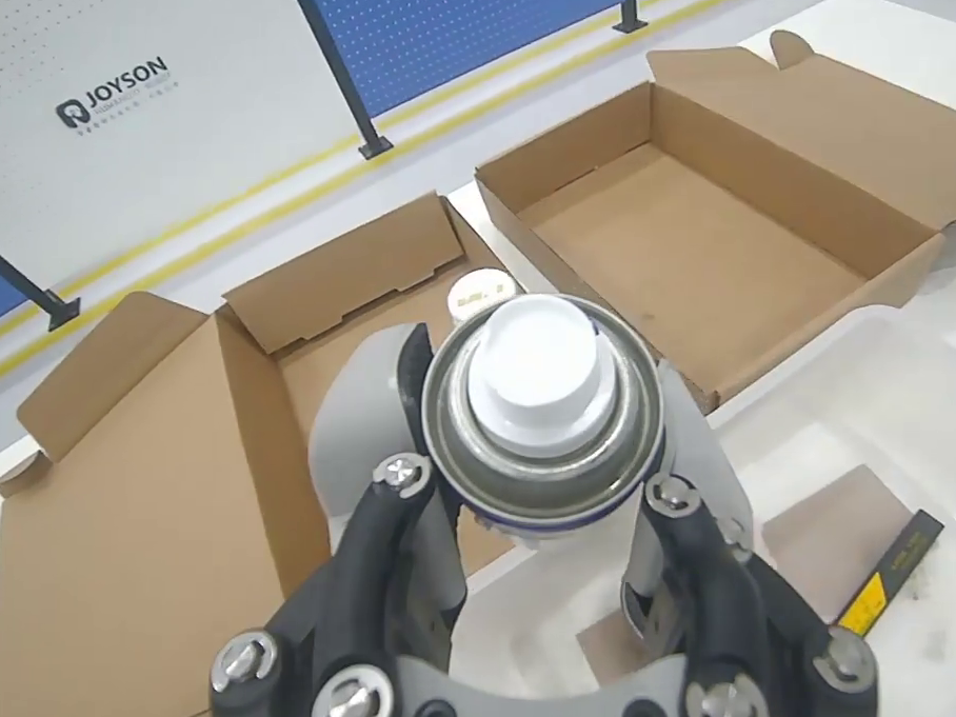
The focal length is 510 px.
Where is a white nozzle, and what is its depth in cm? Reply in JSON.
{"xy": [542, 367], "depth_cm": 9.4}
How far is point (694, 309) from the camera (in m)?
0.415
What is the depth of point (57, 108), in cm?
163.1
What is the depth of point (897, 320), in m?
0.268
